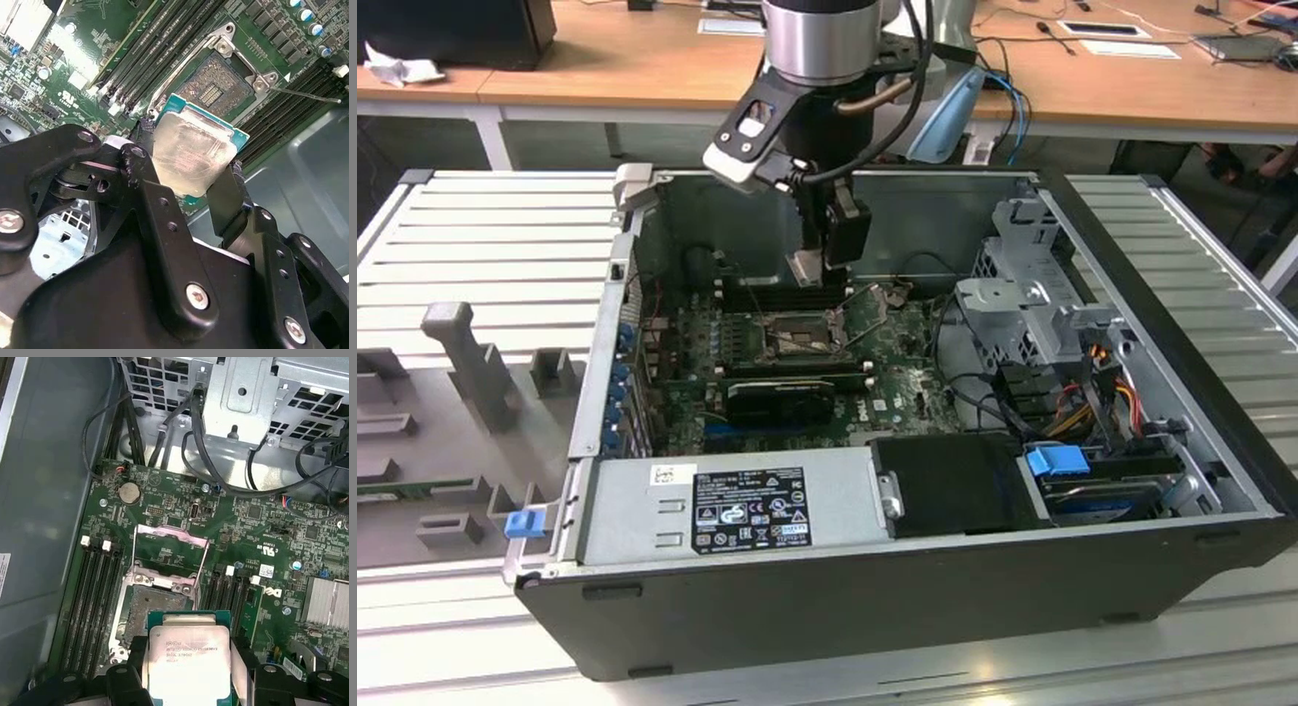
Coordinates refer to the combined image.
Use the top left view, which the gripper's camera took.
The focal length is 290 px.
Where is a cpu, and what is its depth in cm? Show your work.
Position in the image: (194, 155)
Opposite edges: (153, 131), (222, 170)
Size in pixels = √((222 - 153)² + (170 - 131)²) = 79 px
Actual size ≈ 4.1 cm
Distance = focal length × actual size / size in pixels = 290 × 4.1 / 79 = 15.1 cm
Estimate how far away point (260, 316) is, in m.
0.071
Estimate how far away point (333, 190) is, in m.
0.214
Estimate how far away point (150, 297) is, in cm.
6.4
